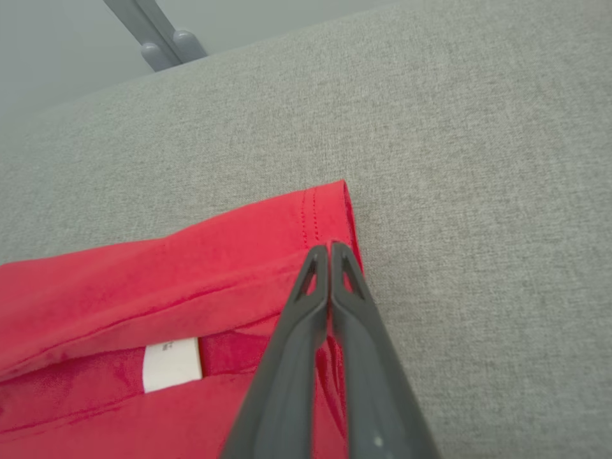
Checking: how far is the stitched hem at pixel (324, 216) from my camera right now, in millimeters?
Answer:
129 millimeters
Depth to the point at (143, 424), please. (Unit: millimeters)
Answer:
128 millimeters
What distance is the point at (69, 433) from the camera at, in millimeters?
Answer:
137 millimeters
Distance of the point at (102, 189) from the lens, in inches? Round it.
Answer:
8 inches
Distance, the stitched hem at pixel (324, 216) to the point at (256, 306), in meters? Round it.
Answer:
0.04 meters
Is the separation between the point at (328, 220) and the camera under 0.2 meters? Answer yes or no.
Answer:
yes
